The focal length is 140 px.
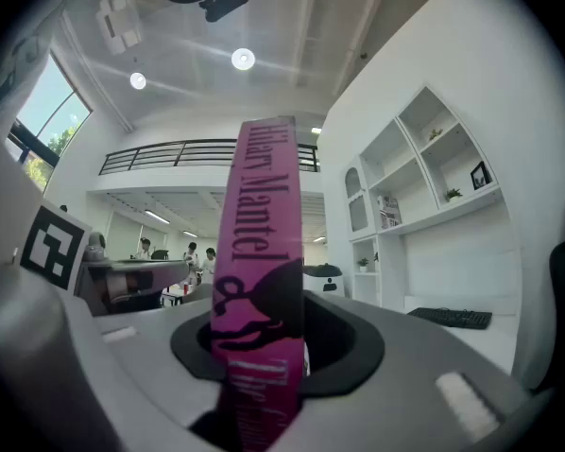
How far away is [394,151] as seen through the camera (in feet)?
2.81

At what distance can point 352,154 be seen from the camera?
1498 mm

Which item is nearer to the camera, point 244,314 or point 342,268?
point 244,314

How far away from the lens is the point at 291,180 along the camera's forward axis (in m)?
0.09

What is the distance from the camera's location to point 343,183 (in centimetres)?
119.3

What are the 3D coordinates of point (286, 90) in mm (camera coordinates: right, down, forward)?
(138, -3626, 2945)

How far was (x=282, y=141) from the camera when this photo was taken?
0.313 feet

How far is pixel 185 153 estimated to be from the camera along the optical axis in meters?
2.50

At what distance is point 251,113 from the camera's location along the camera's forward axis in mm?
3167

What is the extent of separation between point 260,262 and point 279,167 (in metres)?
0.06

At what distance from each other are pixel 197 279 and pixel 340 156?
380.0 cm

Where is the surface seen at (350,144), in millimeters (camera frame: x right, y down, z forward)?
(849, -1002, 1522)

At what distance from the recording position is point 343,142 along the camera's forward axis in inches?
67.02

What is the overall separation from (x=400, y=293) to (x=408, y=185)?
724mm

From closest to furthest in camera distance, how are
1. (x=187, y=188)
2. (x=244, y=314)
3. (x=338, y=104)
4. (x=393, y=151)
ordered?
(x=244, y=314), (x=393, y=151), (x=338, y=104), (x=187, y=188)

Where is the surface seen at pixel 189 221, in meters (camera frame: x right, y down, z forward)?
(-3.284, -0.142, 4.495)

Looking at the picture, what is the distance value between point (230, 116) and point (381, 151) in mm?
3907

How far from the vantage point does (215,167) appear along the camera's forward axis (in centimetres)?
234.5

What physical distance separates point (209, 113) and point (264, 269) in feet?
15.15

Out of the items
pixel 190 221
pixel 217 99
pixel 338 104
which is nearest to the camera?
pixel 338 104

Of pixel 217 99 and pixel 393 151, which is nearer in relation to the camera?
pixel 393 151

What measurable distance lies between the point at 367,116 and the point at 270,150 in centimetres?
179.4

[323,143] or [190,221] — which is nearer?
[323,143]
